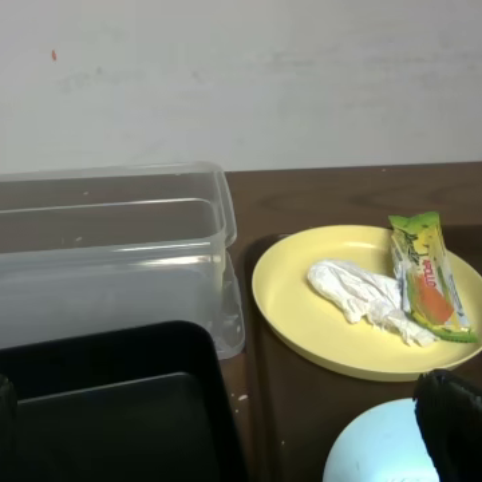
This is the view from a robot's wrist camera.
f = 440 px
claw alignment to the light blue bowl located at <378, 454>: 0.086 m to the right / 0.125 m down
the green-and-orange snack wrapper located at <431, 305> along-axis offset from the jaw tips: 0.202 m
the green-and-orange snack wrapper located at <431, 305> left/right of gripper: right
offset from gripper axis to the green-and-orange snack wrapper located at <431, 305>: 0.165 m to the right / 0.115 m down
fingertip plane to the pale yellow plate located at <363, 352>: 0.175 m
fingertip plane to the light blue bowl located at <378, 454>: 0.082 m
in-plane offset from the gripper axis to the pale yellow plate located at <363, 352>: 0.108 m to the right / 0.137 m down
